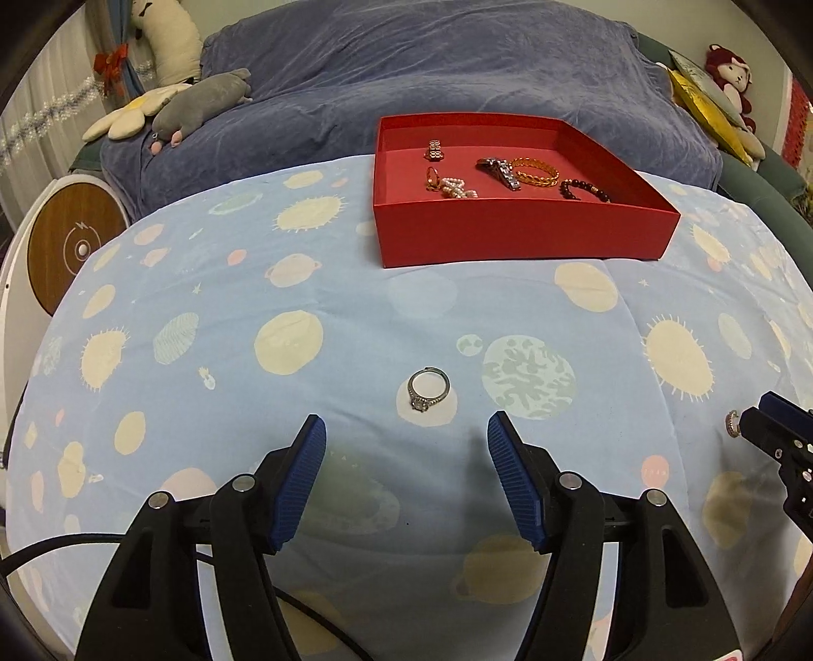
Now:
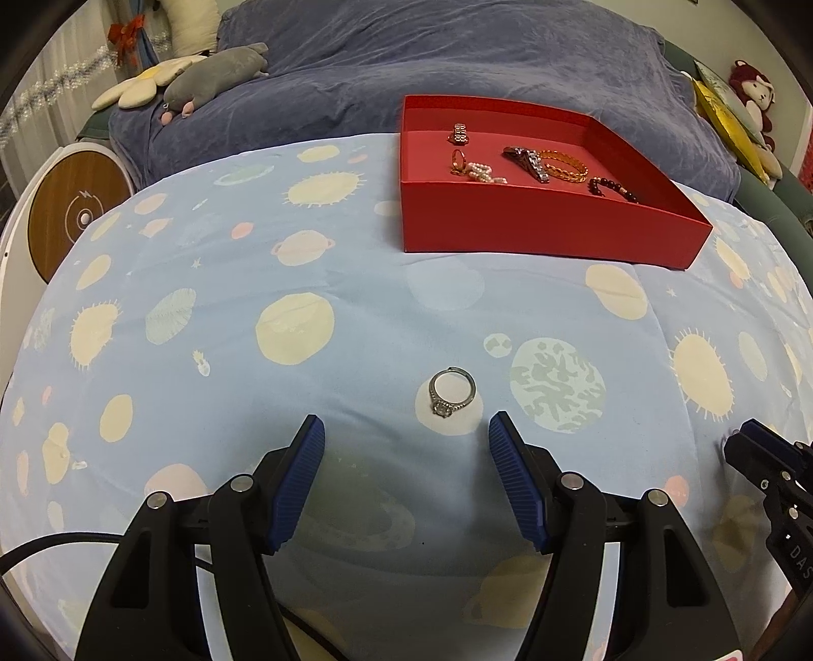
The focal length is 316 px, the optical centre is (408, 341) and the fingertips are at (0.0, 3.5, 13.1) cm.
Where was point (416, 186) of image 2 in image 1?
[390, 208]
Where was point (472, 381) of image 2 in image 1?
[447, 378]
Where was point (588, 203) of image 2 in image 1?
[557, 207]
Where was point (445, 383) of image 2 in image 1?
[421, 382]
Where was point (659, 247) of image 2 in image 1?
[630, 241]
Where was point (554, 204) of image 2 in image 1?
[523, 211]
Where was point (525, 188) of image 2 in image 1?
[494, 200]
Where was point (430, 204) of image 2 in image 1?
[404, 223]
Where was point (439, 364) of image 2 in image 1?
[417, 366]
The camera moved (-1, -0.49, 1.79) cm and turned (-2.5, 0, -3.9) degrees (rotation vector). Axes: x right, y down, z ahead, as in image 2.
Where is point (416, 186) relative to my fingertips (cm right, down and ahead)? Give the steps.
In image 1: (390, 208)
Lens distortion: too large to triangulate
Estimated depth ≈ 14.8 cm
Right of the camera ≈ 0.4 cm
Down from the camera ≈ -8.0 cm
From the fingertips = (right, down, depth) − fingertips = (0.4, -8.0, 14.8) − (0.0, 3.5, 13.1) = (0.4, -11.5, 1.7) cm
Between the fingers? no
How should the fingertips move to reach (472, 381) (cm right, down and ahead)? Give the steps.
In image 1: (447, 378)
Lens distortion: small
With the camera's turn undone = (447, 378) rotated by (2.5, 0, 3.9) degrees = (445, 367)
Disparity in x = 445 − 472 = -27 px
Pixels from centre = 445 − 408 = 37 px
Depth = (focal length × move right − pixels from centre × move ahead) ÷ disparity = (316 × (-1) − 37 × 1.79) ÷ (-27) = (-316 − 66.23) ÷ (-27) = -382.23 ÷ (-27) = 14.2 cm
Right of the camera = (x − centre x) × depth ÷ focal length = (472 − 408) × 14.2 ÷ 316 = 2.9 cm
Down from the camera = (y − centre y) × depth ÷ focal length = (381 − 341) × 14.2 ÷ 316 = 1.8 cm
From the fingertips = (right, down, depth) − fingertips = (2.9, 1.8, 14.2) − (0.0, 3.5, 13.1) = (2.9, -1.7, 1.1) cm
Between the fingers? maybe
